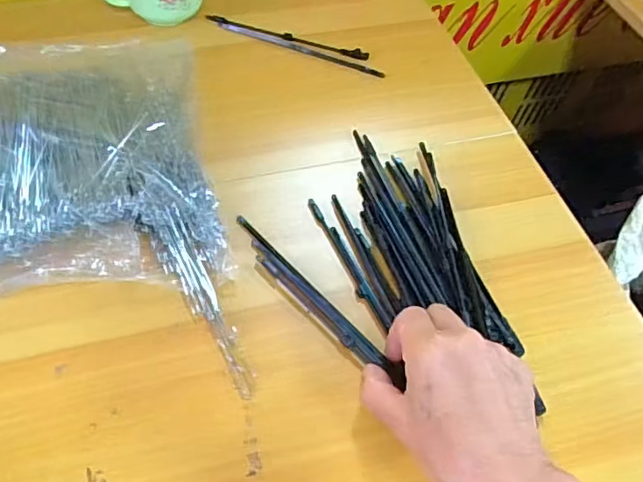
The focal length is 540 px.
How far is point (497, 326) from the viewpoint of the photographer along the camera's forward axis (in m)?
0.37

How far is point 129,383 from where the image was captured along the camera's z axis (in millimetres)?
342

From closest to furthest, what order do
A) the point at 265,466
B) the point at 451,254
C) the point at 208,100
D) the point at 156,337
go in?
the point at 265,466 < the point at 156,337 < the point at 451,254 < the point at 208,100

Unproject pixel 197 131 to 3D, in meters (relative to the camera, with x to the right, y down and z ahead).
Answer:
(-0.107, -0.094, 0.455)

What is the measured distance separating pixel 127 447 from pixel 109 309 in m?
0.10

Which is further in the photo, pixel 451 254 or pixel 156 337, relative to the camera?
pixel 451 254

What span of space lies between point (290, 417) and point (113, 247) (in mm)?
168

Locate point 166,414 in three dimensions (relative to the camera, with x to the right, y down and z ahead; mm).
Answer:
(-99, 111, 334)

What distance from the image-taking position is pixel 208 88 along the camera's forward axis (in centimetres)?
49.0

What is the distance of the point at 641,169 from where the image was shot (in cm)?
121.3

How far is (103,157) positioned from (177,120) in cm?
7.8

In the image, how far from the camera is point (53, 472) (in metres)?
0.31

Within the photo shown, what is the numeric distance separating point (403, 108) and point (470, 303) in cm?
21.3

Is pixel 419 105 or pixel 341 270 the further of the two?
pixel 419 105

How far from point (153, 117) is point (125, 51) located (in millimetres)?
101

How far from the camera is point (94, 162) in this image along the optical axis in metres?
0.40

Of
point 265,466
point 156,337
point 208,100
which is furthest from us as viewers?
point 208,100

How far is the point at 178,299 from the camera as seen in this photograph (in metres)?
0.37

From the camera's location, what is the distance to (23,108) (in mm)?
418

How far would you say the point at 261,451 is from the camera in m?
0.33

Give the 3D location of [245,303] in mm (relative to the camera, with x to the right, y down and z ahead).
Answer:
(-54, 44, 377)

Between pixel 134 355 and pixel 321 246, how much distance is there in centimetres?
15.8

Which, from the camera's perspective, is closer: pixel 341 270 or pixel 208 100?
pixel 341 270
